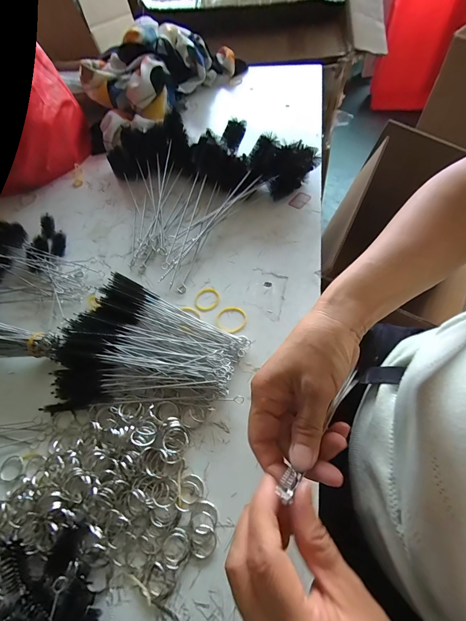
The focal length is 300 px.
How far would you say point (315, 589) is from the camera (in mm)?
164

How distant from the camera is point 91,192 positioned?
545mm

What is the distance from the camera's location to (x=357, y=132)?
68.99 inches

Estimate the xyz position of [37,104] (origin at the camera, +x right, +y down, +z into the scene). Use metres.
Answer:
(-0.311, -0.329, 0.478)

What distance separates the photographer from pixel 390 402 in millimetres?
334

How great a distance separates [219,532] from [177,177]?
0.512m

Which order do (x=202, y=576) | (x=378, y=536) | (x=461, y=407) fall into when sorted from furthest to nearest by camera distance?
(x=378, y=536) → (x=202, y=576) → (x=461, y=407)

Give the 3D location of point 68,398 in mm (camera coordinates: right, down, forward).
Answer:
(-186, 99, 339)

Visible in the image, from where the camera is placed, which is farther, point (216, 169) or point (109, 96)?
point (109, 96)

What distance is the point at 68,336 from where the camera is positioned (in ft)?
1.146

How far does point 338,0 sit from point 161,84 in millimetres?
645

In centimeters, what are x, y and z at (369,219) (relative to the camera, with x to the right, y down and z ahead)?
(52.0, -34.5, 113.9)

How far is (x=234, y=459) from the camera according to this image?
301 mm

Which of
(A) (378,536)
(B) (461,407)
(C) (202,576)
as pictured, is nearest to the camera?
(B) (461,407)

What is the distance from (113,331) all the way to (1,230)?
303mm

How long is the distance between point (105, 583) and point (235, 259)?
14.68 inches

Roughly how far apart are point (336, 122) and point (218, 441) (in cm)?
93.9

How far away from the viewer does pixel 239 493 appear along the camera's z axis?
286 mm

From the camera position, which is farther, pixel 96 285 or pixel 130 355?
pixel 96 285

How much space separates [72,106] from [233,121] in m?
0.307

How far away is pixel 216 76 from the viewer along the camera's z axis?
0.709 meters

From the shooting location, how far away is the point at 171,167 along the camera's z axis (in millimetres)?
523

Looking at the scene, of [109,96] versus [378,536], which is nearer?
[378,536]
